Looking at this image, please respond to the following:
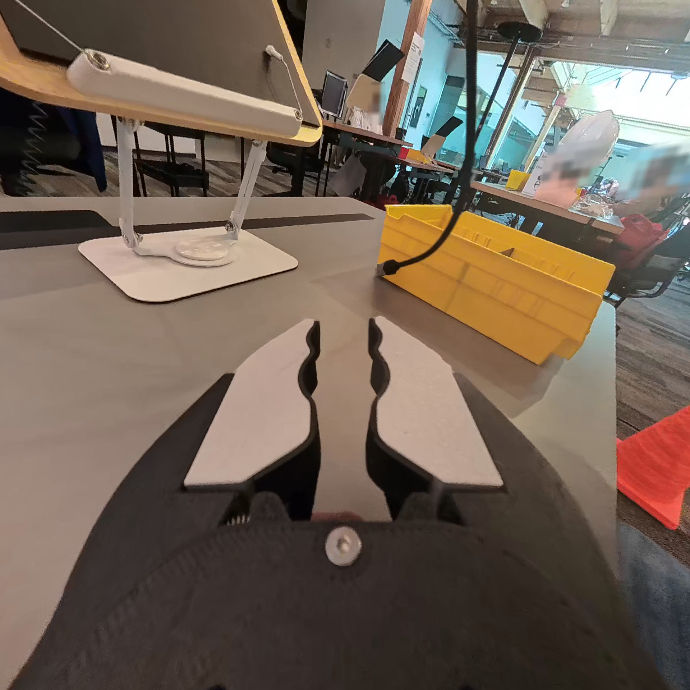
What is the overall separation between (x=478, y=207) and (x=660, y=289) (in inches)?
57.79

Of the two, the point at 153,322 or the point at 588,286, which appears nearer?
the point at 153,322

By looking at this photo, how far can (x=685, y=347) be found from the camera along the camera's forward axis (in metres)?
2.540

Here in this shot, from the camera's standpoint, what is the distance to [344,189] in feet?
11.704

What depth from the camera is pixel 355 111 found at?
2.409m

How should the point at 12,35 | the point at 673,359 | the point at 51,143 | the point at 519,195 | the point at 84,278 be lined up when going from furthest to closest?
the point at 673,359 > the point at 519,195 > the point at 51,143 > the point at 84,278 > the point at 12,35

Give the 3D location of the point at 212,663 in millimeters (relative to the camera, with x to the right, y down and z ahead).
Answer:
(-17, 42, 38)

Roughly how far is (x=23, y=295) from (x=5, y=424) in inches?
6.10

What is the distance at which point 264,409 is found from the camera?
0.262 feet

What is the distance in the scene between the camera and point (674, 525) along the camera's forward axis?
1.013m

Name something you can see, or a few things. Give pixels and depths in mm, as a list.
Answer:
- yellow bin (485, 287): 356 mm
- grey table (93, 373): 211 mm
- white tablet stand (187, 268): 349 mm

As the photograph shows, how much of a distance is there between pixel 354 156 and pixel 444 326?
3678 millimetres

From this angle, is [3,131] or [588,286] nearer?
[588,286]

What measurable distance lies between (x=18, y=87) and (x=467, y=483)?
0.330 m

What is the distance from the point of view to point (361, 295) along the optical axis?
0.404 meters

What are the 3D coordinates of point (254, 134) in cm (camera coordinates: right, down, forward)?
(-9.8, -22.8, 31.3)

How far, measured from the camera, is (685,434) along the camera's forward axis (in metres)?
0.990

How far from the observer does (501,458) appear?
67 millimetres
